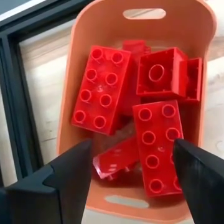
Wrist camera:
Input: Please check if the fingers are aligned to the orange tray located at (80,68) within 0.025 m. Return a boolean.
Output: false
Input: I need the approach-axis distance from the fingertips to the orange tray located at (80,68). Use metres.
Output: 0.070 m
